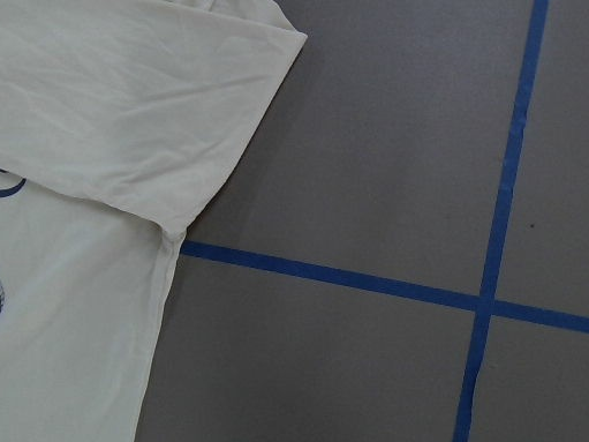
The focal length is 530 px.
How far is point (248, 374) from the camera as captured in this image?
0.34 meters

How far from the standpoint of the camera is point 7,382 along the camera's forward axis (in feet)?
1.13

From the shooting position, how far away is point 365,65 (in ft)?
1.17

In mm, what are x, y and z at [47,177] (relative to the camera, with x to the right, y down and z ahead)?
(-160, -28, 349)

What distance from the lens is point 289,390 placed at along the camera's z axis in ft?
1.12

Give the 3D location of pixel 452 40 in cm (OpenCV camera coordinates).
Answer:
(10.5, -12.0, 35.5)

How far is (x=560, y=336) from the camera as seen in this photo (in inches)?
13.36

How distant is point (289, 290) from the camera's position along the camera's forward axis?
346 millimetres

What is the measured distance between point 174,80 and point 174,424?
8.79 inches

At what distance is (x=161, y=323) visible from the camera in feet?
1.14

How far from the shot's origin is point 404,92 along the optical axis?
35.3cm

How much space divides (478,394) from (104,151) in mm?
288

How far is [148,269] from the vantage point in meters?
0.35

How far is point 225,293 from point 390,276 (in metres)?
0.11

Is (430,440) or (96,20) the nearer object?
(430,440)

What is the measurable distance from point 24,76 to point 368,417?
317 millimetres

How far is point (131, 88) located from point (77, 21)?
0.06m

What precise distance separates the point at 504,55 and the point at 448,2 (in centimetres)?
5.1

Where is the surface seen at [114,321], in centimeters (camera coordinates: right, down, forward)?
(-11.6, 6.5, 34.5)
